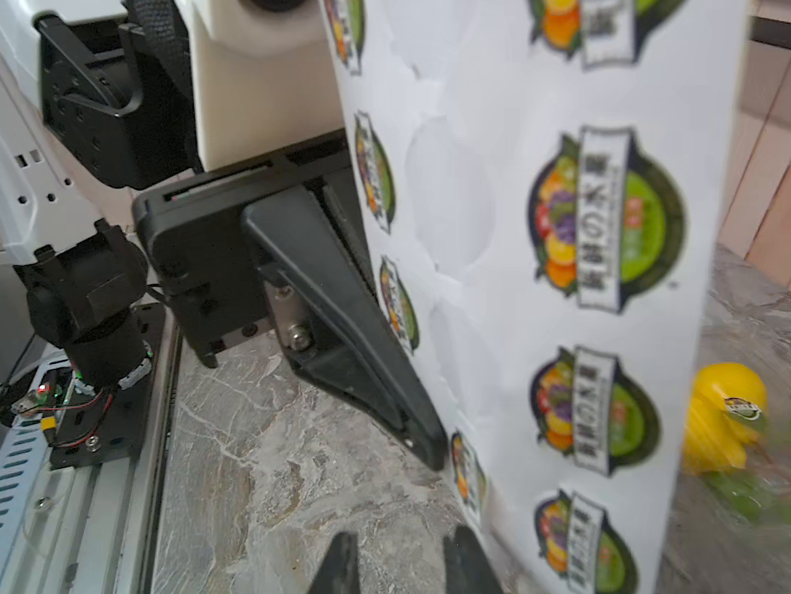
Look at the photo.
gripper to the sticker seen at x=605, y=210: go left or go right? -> right
